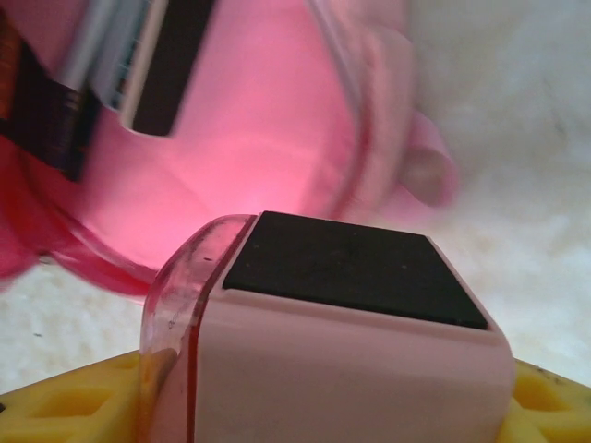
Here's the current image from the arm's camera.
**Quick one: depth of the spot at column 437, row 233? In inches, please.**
8 in

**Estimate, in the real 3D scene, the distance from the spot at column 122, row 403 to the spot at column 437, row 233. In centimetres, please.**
18 cm

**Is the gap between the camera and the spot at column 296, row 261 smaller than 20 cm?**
yes

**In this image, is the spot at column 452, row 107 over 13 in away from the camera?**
no

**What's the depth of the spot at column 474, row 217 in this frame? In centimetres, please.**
20 cm

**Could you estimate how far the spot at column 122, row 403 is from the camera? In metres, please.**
0.06 m

